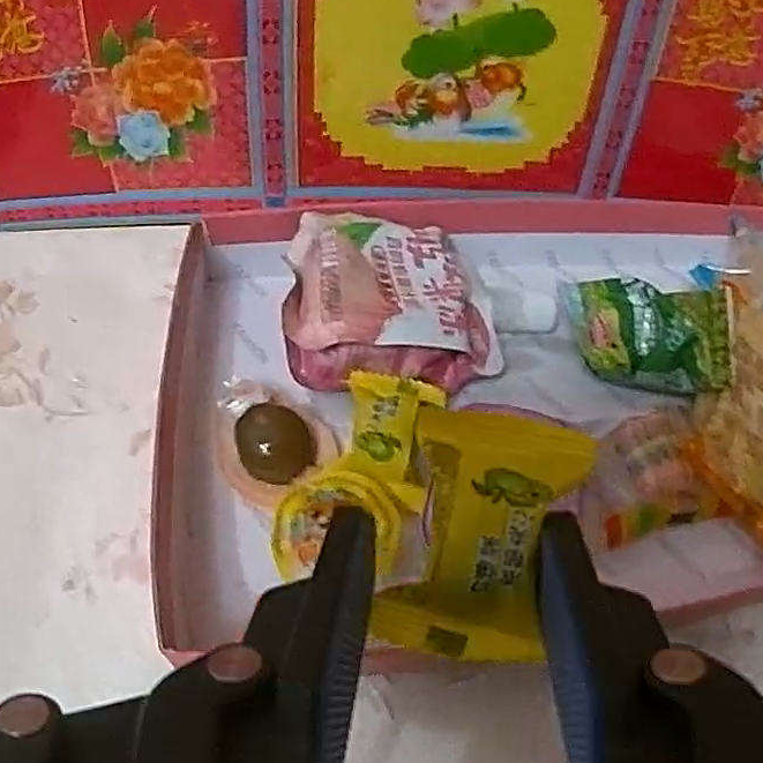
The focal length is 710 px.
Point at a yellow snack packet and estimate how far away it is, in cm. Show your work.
Position in the image: (498, 473)
Edges: (454, 656), (511, 415)
Apparent span = √((511 - 454)² + (656 - 415)²) = 248 px
Physical span ≈ 4.4 cm
Depth = focal length · physical span / apparent span = 710 · 4.4 / 248 = 12.6 cm
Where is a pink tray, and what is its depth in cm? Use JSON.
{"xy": [209, 567], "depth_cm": 19.3}
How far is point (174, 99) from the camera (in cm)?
25.8
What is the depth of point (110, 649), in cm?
17.2
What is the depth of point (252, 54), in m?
0.25
